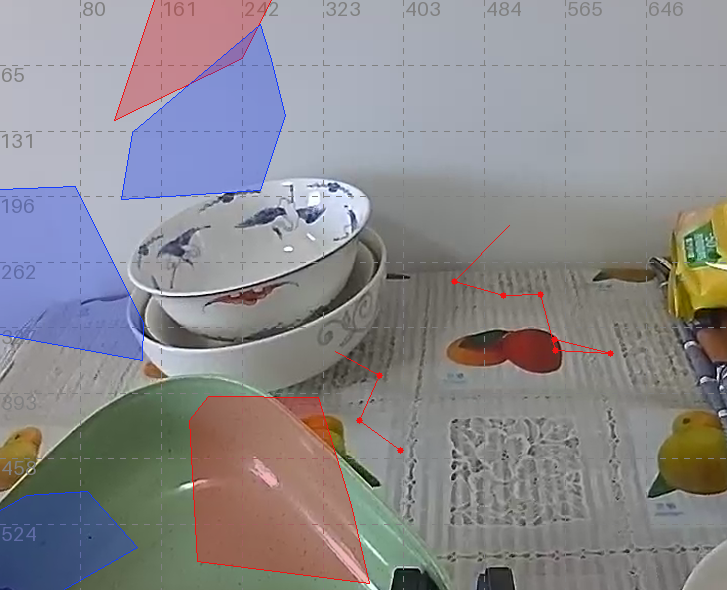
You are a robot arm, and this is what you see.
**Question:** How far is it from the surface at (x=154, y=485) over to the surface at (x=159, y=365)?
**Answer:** 0.275 metres

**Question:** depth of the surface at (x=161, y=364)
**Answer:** 0.414 metres

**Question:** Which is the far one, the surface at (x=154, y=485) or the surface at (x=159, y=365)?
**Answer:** the surface at (x=159, y=365)

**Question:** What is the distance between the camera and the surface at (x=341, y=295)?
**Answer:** 0.449 metres

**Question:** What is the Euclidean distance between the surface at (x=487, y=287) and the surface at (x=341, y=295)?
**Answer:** 0.145 metres

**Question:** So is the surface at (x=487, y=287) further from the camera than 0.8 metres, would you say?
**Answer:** no

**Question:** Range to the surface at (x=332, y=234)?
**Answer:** 0.502 metres

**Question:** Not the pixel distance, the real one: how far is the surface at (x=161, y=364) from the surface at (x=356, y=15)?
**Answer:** 0.303 metres

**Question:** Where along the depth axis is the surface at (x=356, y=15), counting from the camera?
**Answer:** 0.475 metres

